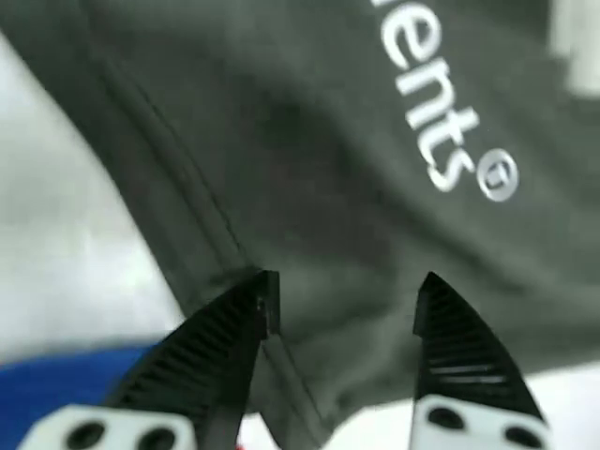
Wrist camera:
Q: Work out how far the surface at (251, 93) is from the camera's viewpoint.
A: About 4.8 inches.
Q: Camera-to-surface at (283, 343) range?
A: It's roughly 6.3 inches from the lens.
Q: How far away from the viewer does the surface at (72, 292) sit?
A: Maybe 5.6 inches.
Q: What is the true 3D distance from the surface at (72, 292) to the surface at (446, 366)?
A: approx 4.7 inches
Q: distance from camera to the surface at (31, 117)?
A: That's 4.4 inches.
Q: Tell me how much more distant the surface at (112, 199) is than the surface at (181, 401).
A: It's 1.7 inches deeper.
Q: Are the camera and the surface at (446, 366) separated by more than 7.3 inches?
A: No
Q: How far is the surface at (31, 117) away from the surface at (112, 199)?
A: 1.1 inches
